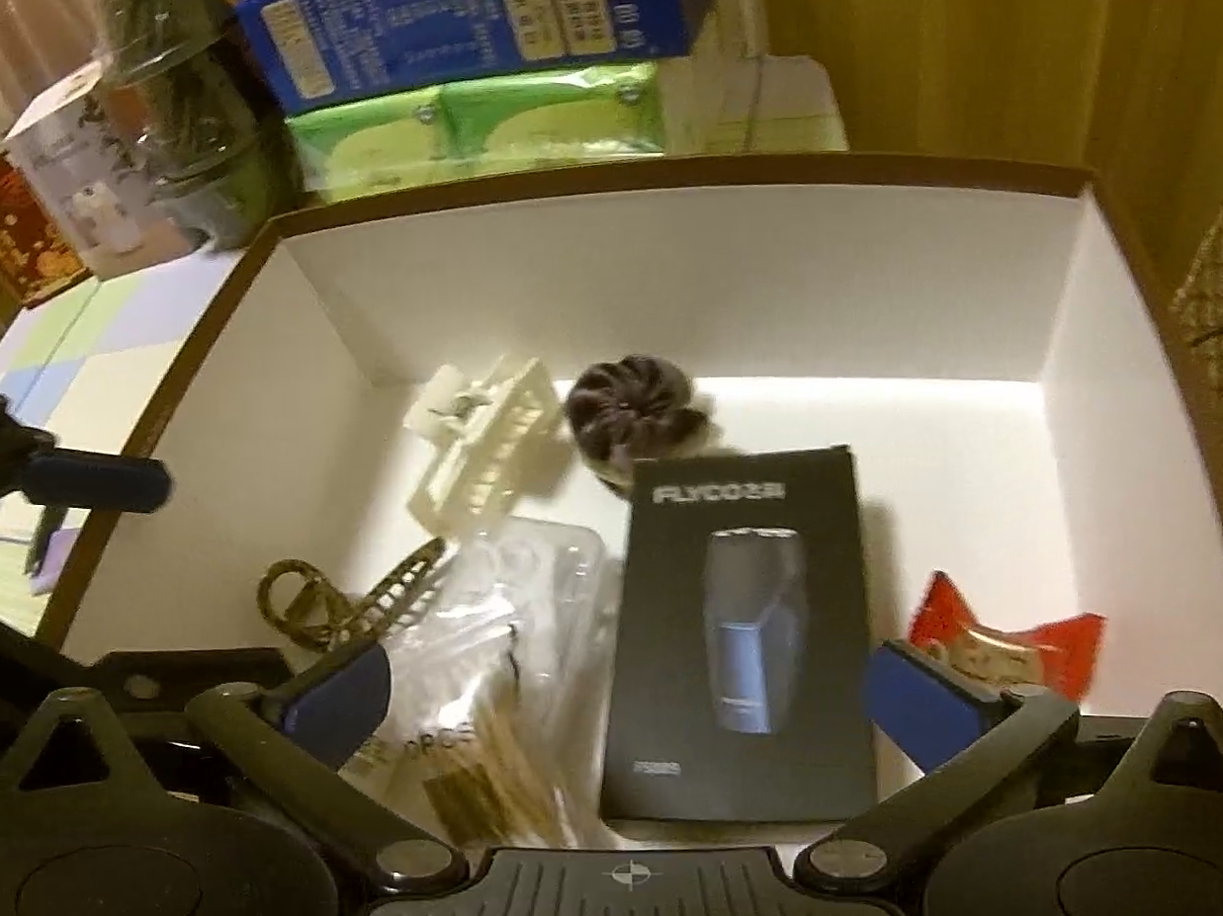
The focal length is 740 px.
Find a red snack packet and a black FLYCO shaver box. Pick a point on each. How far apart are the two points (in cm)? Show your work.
Red snack packet: pixel (1057, 656), depth ~ 19.8 cm
Black FLYCO shaver box: pixel (739, 718), depth ~ 19.4 cm
Offset across the image ~ 10.3 cm
Depth offset = 19.8 - 19.4 = 0.4 cm
Distance = sqrt(offset across the image**2 + depth offset**2) = sqrt(10.3**2 + 0.4**2) = 10.3 cm
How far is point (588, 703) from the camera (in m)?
0.241
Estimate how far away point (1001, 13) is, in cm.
44.6
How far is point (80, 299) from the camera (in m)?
0.524
